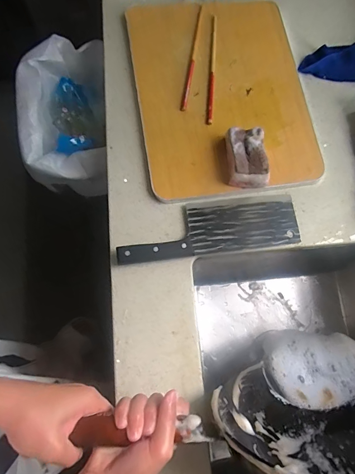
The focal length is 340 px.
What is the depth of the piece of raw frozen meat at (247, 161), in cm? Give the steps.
Edge pixels: (247, 129), (247, 188)
Real size ~ 9.6 cm
Size in the image = 188 - 129 = 59 px
Depth = focal length * real size / size in the image = 340 * 9.6 / 59 = 55.3 cm
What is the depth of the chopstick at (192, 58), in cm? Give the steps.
Edge pixels: (203, 5), (182, 111)
Real size ~ 19.7 cm
Size in the image = sqrt((203 - 182)**2 + (111 - 5)**2) = 108 px
Depth = focal length * real size / size in the image = 340 * 19.7 / 108 = 62.0 cm
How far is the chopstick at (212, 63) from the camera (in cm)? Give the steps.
Edge pixels: (215, 15), (208, 125)
Real size ~ 19.9 cm
Size in the image = sqrt((215 - 208)**2 + (125 - 15)**2) = 110 px
Depth = focal length * real size / size in the image = 340 * 19.9 / 110 = 61.5 cm
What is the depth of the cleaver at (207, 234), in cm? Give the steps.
Edge pixels: (116, 247), (298, 225)
Real size ~ 29.3 cm
Size in the image = sqrt((298 - 116)**2 + (247 - 225)**2) = 183 px
Depth = focal length * real size / size in the image = 340 * 29.3 / 183 = 54.4 cm
